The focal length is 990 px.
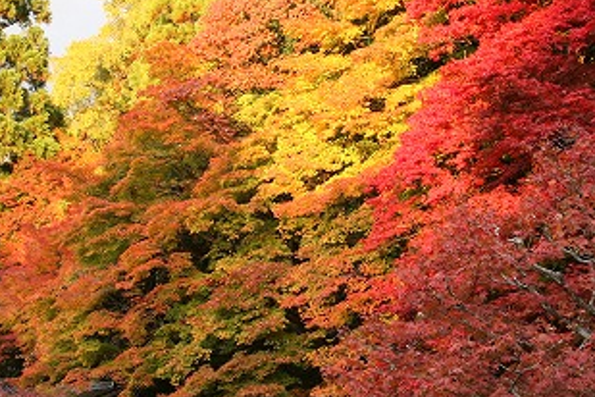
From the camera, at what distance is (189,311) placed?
16.6 m

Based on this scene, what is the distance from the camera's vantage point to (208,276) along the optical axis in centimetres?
1649

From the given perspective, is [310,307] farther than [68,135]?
No

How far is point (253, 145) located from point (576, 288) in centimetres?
861

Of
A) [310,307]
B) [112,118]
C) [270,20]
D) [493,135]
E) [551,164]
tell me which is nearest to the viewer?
[551,164]

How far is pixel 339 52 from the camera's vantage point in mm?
16529

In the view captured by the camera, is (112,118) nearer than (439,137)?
No

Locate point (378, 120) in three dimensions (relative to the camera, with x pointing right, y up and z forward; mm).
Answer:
(1199, 1159, 14746)

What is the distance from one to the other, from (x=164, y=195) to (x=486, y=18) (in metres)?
7.04

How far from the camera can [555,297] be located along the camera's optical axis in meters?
9.76

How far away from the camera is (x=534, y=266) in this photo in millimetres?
9203

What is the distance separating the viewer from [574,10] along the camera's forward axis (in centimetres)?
1190

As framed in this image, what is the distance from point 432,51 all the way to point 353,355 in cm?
512

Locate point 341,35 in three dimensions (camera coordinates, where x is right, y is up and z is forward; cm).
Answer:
(70, 259, 1580)

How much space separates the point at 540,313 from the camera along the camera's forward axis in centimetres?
1099

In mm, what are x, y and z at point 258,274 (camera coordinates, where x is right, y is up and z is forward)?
(-613, -1206, 15668)

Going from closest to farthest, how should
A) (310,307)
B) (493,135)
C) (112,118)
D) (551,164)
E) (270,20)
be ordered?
(551,164) → (493,135) → (310,307) → (270,20) → (112,118)

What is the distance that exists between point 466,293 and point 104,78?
68.4ft

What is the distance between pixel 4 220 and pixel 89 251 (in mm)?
7765

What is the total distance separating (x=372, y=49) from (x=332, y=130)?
1365 millimetres

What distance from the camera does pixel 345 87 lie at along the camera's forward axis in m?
15.0

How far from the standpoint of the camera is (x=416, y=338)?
10.2 m

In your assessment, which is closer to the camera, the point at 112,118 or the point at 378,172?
the point at 378,172
